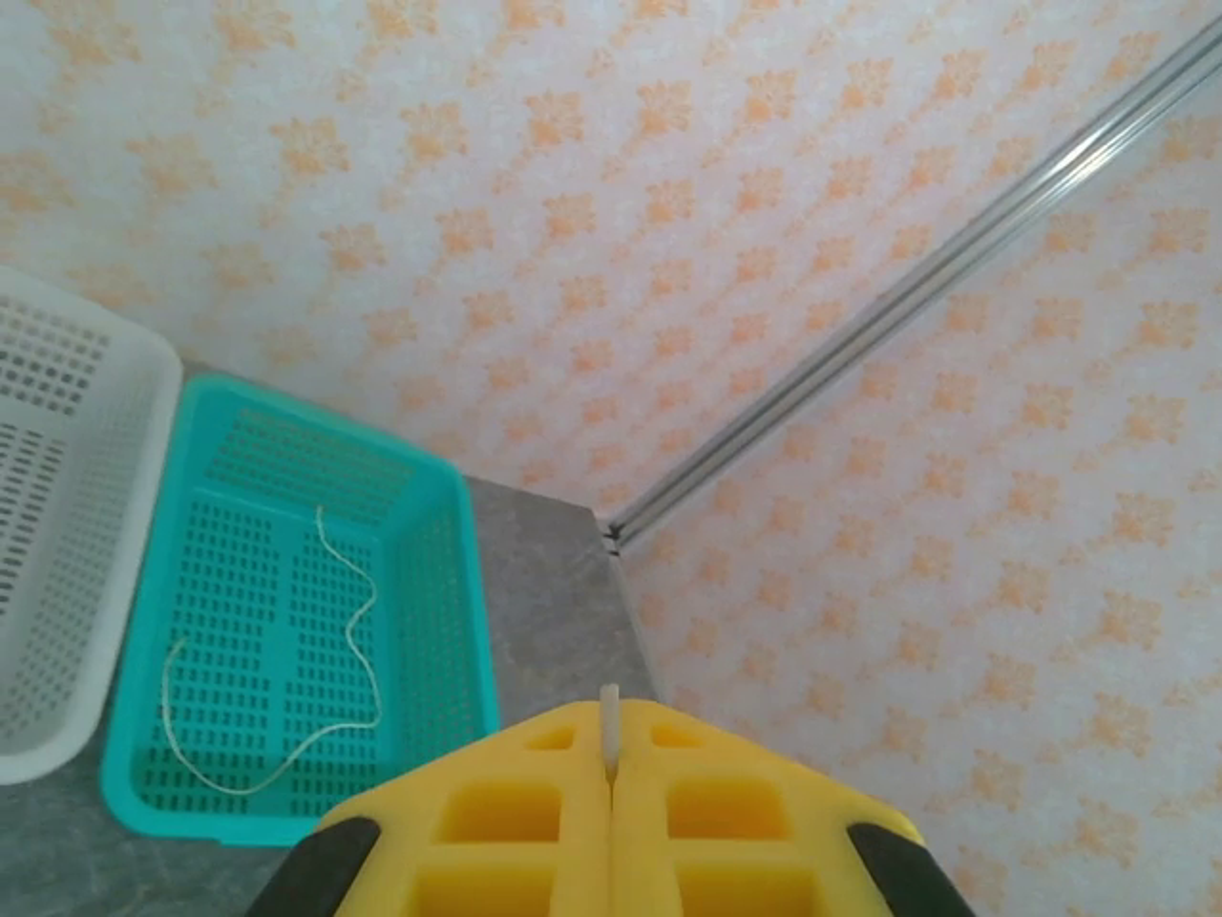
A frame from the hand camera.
The teal basket is how far from the camera?
A. 45 inches
B. 24 inches
C. 13 inches
-> B.
Would you mind estimating how wide the teal basket is?
A. 10 inches
B. 40 inches
C. 20 inches
D. 80 inches
-> A.
